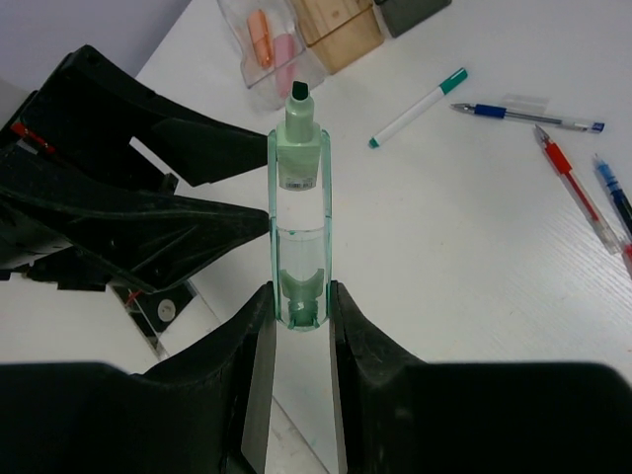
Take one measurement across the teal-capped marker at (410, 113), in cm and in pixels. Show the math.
Physical span ≈ 12.4 cm
Edge pixels: (369, 146), (466, 71)
Span in pixels = √((466 - 369)² + (146 - 71)²) = 123 px
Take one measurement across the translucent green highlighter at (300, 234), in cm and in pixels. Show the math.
Physical span ≈ 9.0 cm
Edge pixels: (297, 82), (303, 330)
Span in pixels = √((303 - 297)² + (330 - 82)²) = 248 px
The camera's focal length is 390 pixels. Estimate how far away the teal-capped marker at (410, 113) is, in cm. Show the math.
Distance from the camera = focal length × physical span / span in pixels = 390 × 12.4 / 123 = 39.3 cm
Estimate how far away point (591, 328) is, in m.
0.329
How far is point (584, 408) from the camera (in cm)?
3.1
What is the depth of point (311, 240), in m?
0.148
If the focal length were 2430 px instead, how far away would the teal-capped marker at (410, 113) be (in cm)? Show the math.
Distance from the camera = focal length × physical span / span in pixels = 2430 × 12.4 / 123 = 245.0 cm
